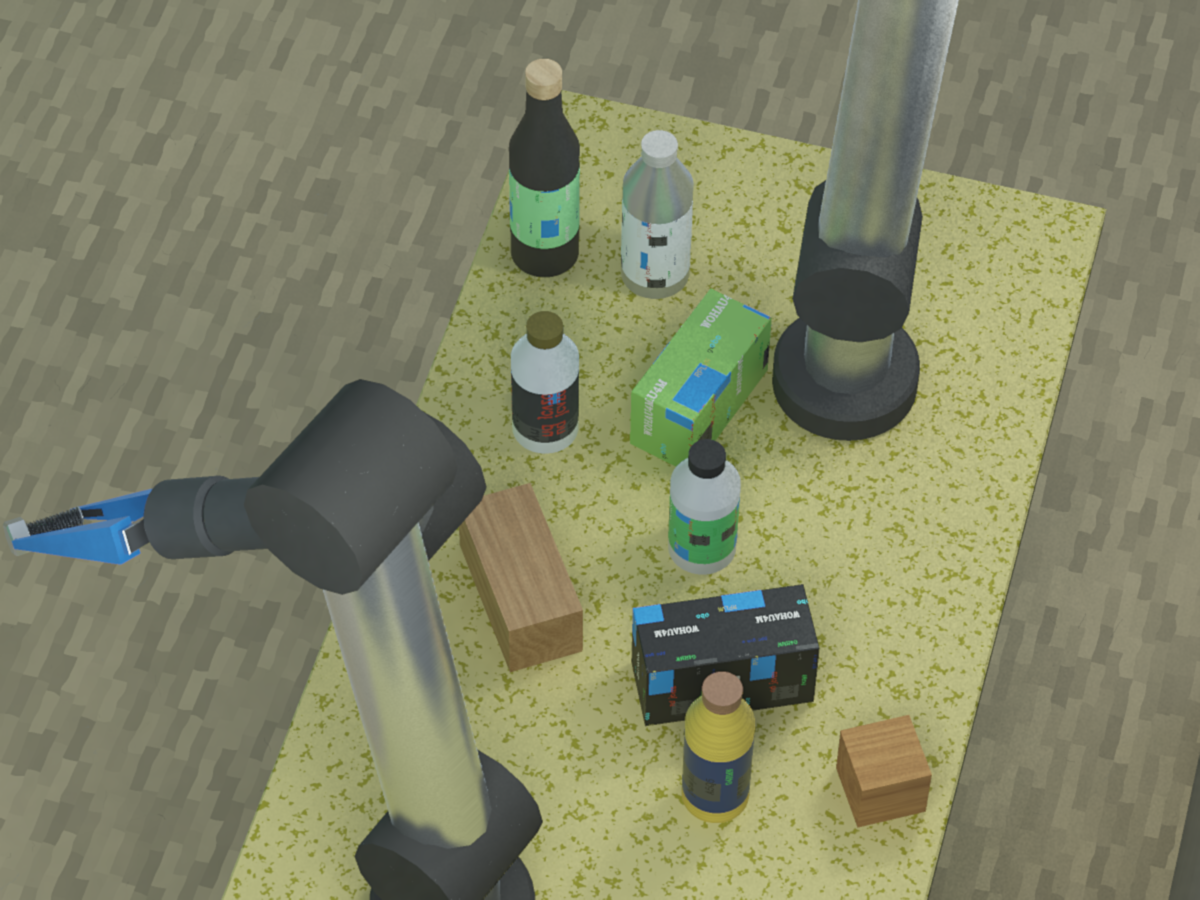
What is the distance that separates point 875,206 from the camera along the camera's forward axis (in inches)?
108.79

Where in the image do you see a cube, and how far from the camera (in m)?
(883, 771), 2.722 m

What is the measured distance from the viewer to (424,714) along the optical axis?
243.9cm

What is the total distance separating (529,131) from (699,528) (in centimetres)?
37.1

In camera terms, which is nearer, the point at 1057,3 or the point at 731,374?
the point at 731,374

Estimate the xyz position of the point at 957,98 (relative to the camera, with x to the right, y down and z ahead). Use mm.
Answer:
(421, -414, 4175)

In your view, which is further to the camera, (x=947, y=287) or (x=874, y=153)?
(x=947, y=287)

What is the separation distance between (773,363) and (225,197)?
1253mm

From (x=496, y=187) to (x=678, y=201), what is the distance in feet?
3.73

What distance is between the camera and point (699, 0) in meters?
4.26

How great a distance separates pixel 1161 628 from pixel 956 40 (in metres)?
0.85

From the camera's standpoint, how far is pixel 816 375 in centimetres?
296.1

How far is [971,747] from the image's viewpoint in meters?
3.65

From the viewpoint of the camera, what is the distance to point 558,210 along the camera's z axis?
300.8 centimetres

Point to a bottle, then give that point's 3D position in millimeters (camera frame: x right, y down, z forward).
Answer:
[656,220], at (47, -193, 2979)

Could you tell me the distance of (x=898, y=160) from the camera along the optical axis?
272.1 cm

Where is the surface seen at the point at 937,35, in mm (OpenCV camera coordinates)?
(249, -306, 2615)

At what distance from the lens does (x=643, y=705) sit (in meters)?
2.80

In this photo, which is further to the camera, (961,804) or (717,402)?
(961,804)
